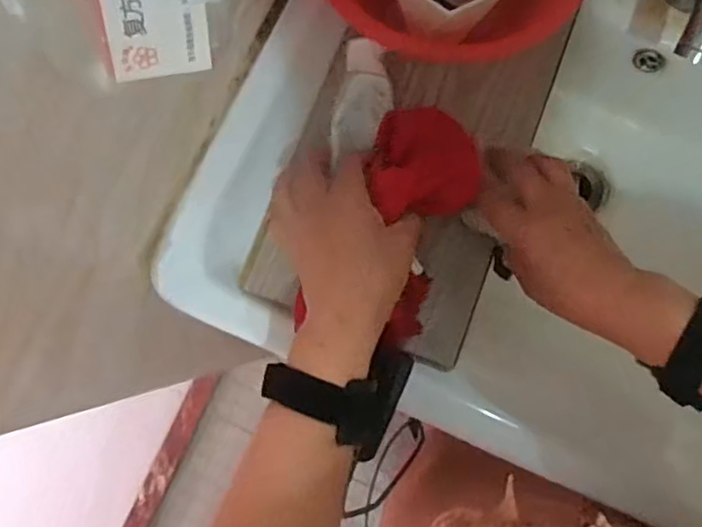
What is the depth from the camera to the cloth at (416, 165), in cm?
42.2
